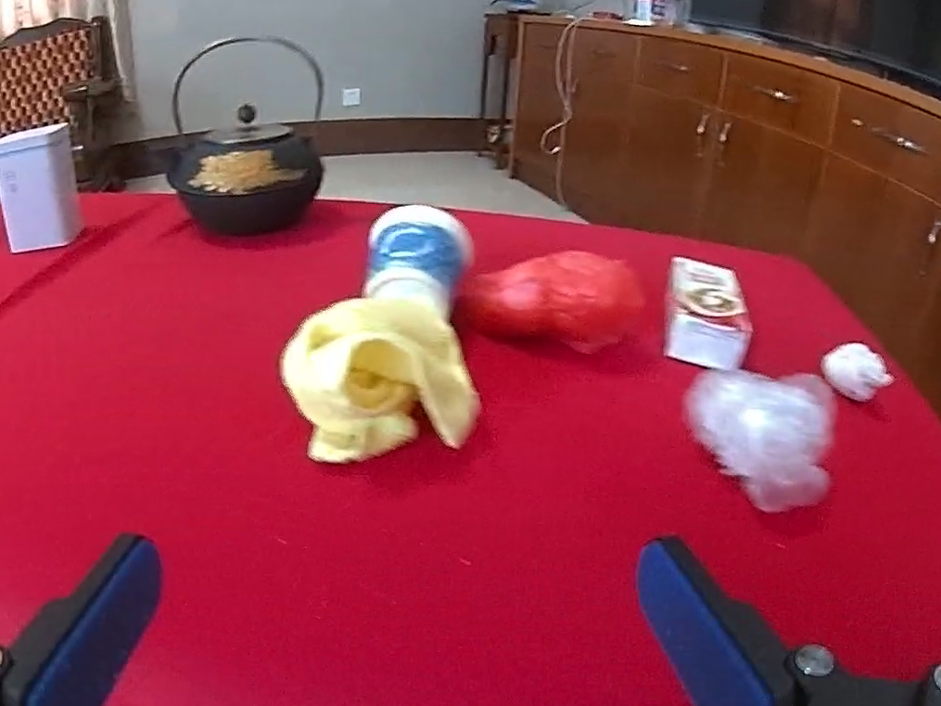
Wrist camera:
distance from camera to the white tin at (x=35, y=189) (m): 0.48
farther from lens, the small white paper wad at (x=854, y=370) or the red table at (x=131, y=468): small white paper wad
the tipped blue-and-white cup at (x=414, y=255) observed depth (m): 0.35
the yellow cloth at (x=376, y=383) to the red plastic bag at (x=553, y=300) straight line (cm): 14
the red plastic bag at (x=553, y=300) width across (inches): 2
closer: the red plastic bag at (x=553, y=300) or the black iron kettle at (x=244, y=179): red plastic bag
